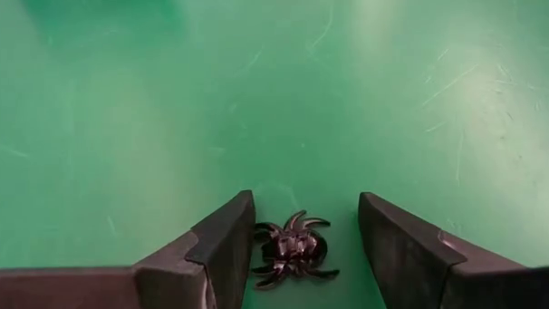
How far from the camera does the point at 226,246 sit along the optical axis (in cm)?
7.0

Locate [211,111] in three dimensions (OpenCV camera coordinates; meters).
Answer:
(-0.028, -0.020, 0.134)

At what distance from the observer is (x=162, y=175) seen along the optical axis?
0.117m

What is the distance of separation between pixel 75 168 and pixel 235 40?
9.8 centimetres

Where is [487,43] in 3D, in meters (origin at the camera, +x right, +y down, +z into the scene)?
(0.113, -0.059, 0.153)

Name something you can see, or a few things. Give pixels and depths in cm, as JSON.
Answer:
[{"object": "black spider trinket", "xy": [293, 252], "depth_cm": 10.0}]

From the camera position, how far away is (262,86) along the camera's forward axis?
0.140m

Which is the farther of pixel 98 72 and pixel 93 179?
pixel 98 72

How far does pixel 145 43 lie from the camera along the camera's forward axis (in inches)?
6.20

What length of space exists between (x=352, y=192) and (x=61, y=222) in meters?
0.109

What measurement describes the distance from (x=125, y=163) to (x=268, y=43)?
92 millimetres

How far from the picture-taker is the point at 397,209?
88 millimetres

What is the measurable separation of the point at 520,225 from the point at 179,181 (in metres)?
0.129

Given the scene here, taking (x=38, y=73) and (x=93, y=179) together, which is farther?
(x=38, y=73)

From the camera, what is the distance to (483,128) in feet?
0.414

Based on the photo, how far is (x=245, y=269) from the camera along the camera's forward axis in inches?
3.53

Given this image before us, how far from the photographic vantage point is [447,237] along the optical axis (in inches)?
2.72

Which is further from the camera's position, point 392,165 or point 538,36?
point 538,36
